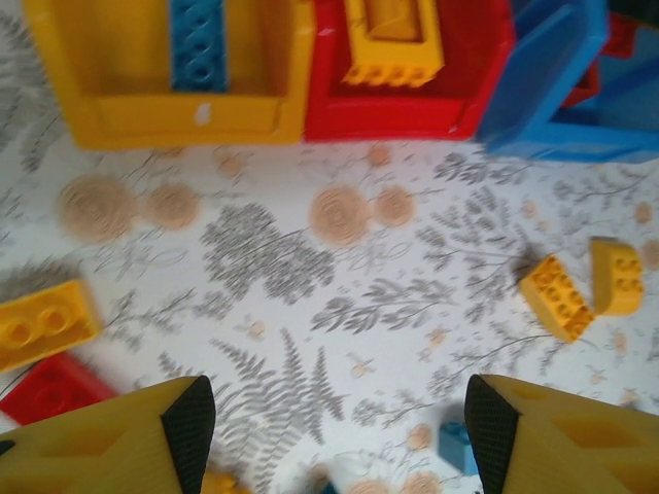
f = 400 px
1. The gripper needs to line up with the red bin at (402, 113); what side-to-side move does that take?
Right by 40 mm.
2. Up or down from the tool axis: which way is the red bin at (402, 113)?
Up.
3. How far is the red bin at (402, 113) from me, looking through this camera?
248 mm.
